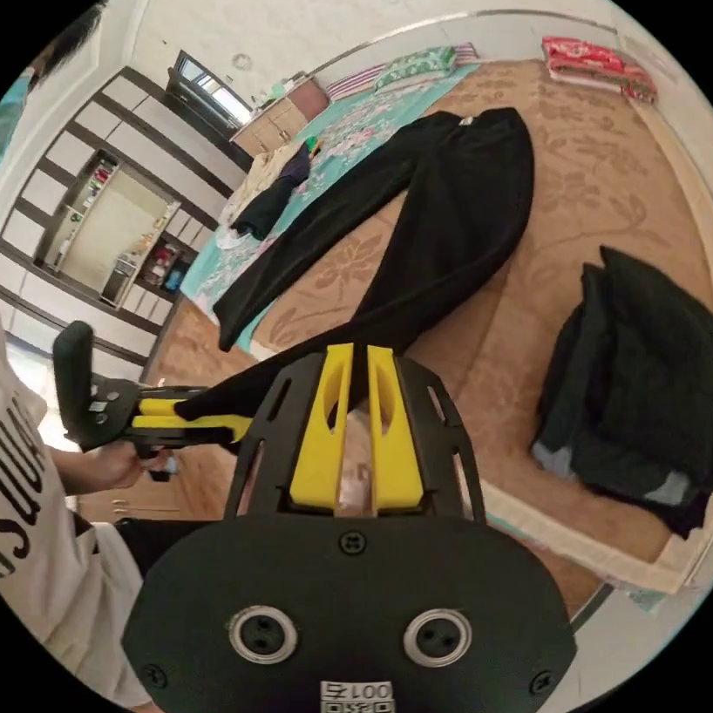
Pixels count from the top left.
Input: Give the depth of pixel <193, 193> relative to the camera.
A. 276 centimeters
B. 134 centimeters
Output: A
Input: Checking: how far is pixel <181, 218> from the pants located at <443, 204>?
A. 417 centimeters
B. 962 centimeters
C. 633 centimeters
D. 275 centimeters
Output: A
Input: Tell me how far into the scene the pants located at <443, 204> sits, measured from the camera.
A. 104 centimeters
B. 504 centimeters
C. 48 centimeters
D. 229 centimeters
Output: C
